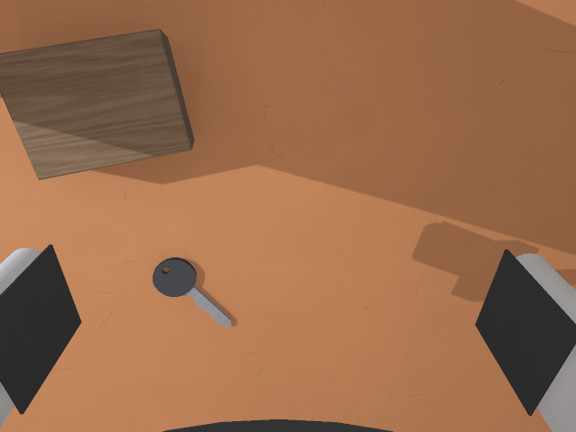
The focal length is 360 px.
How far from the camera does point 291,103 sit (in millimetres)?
174

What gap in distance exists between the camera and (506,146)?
205mm

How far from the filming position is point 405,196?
0.669ft

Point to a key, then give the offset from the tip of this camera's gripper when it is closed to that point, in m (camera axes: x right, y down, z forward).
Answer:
(184,284), offset (-0.053, 0.020, 0.106)

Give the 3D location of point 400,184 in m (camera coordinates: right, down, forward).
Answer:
(0.063, -0.018, 0.201)

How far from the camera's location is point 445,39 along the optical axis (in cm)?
17.8

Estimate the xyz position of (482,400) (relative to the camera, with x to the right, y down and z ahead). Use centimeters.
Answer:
(14.9, 14.2, 27.7)

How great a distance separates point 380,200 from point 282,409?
6.03 inches

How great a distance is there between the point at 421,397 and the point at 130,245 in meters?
0.226

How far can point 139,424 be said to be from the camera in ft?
0.726

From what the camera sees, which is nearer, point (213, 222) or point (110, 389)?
point (213, 222)

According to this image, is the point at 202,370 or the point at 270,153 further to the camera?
the point at 202,370

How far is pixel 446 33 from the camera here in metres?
0.178

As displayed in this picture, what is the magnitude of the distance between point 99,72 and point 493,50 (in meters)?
0.185

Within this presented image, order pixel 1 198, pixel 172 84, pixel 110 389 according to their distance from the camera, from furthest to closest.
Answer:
pixel 110 389, pixel 1 198, pixel 172 84

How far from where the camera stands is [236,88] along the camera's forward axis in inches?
6.59

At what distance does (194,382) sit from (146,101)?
0.166 meters

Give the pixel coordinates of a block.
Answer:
[95,103]

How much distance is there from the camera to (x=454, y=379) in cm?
26.2
